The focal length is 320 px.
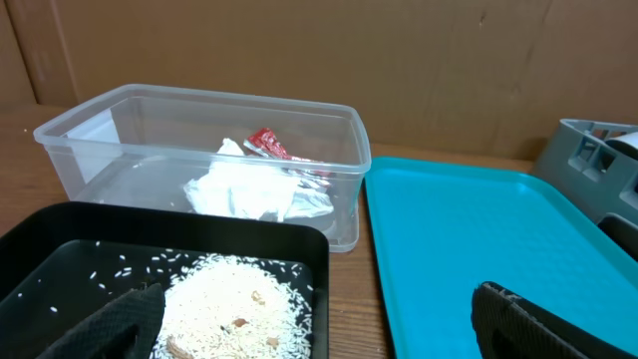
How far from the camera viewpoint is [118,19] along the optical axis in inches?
21.01

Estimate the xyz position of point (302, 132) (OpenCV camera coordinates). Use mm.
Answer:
(-25, -69, 463)

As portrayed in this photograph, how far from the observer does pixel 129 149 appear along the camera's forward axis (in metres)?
0.289

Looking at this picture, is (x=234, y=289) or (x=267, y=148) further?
(x=267, y=148)

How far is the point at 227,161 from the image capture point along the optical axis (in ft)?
0.964

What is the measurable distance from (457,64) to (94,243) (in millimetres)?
577

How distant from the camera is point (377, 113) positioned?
59.9 cm

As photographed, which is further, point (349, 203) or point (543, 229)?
point (543, 229)

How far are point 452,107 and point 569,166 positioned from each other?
207mm

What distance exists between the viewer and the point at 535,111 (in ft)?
1.934

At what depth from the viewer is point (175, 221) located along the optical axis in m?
0.311

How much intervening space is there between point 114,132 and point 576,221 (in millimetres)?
625

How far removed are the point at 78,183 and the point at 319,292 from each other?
255mm

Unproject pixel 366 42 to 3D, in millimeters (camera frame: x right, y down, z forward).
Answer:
(77, -230, 537)

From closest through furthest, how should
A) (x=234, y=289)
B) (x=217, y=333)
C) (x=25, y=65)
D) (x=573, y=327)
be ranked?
1. (x=573, y=327)
2. (x=217, y=333)
3. (x=234, y=289)
4. (x=25, y=65)

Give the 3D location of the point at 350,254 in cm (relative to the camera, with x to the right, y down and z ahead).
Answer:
(3.3, 8.0, 35.1)

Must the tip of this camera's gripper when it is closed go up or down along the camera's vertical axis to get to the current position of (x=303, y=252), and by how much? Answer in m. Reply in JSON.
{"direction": "down", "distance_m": 0.038}

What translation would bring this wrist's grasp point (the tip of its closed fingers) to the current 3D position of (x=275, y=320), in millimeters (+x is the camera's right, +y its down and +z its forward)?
(-36, 82, 172)

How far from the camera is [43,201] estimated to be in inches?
14.66

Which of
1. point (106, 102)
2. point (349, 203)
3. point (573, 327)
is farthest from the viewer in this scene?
point (106, 102)

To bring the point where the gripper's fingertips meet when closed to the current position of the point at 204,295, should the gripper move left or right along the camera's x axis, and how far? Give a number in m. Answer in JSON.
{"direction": "left", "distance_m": 0.099}

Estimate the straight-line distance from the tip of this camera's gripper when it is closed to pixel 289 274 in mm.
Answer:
228

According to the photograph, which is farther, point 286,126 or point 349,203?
point 286,126

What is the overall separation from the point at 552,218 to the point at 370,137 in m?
0.320

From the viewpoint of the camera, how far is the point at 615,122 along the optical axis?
59.5cm

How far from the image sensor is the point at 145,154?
0.289m

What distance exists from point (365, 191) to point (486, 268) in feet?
0.588
